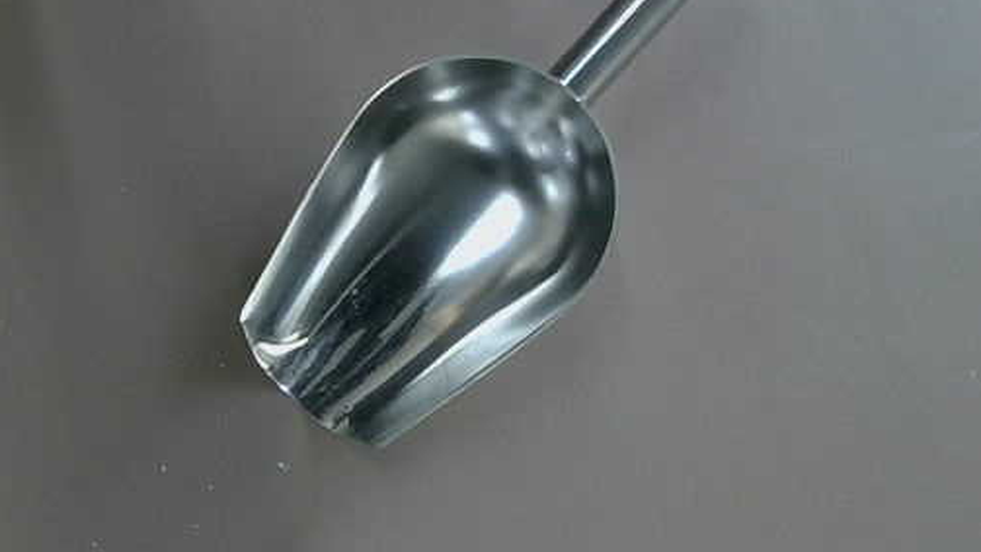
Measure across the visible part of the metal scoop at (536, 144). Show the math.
Actual span ≈ 7.8 cm
Opposite edges: (416, 68), (615, 194)
Span in pixels = sqrt((615 - 416)^2 + (194 - 68)^2) = 236 px
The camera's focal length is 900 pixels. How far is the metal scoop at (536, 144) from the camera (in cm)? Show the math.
Depth = focal length * actual span / span in pixels = 900 * 7.8 / 236 = 29.7 cm
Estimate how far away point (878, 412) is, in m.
0.328
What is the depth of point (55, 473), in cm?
33.6
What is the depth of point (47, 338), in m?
0.341
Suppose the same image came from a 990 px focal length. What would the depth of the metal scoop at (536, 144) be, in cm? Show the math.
Depth = focal length * actual span / span in pixels = 990 * 7.8 / 236 = 32.7 cm
